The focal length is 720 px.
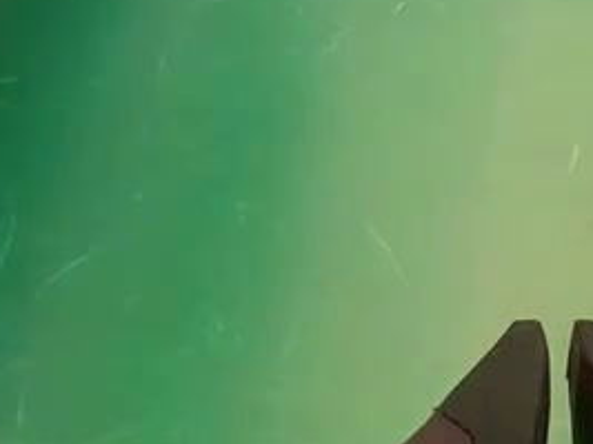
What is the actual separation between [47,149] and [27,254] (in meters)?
0.040

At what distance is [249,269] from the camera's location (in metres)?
0.230

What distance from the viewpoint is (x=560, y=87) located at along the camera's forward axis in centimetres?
20.0

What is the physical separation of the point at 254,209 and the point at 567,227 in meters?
0.099

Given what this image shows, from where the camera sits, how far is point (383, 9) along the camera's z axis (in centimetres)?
24.0

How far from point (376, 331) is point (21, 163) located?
158 mm

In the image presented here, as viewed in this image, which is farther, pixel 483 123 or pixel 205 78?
pixel 205 78

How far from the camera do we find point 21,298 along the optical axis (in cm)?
26.9

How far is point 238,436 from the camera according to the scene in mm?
213

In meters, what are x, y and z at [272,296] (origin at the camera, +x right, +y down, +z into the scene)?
(-0.006, 0.022, 0.223)

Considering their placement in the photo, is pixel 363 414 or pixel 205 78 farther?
pixel 205 78

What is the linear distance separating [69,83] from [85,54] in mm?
13

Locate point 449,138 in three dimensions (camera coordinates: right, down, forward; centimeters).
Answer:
(4.6, -2.5, 21.2)

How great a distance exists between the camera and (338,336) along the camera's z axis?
0.684ft

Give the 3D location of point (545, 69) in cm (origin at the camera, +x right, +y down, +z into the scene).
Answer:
(7.3, -4.6, 20.4)

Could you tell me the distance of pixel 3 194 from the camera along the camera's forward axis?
0.954 feet

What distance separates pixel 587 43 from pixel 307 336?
11.9 centimetres

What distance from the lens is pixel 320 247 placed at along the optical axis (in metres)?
0.221

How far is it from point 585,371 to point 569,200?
11.4 cm

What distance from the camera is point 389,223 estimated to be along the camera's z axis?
21.2cm
